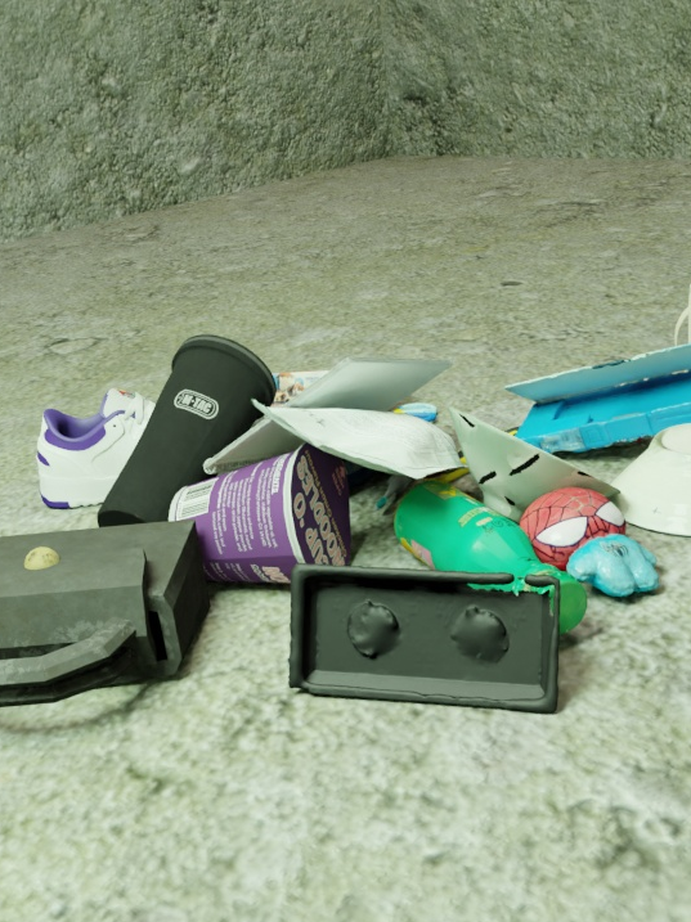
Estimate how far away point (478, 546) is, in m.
0.893
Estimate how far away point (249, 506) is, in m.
0.938
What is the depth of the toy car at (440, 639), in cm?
83.2
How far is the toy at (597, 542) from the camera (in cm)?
94.7
